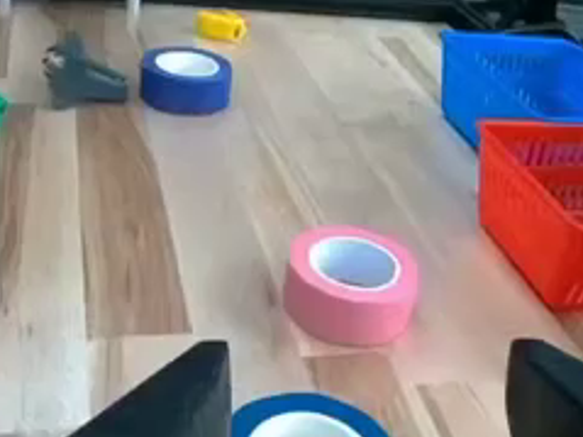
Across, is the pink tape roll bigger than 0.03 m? Yes
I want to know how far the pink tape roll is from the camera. 0.368 m
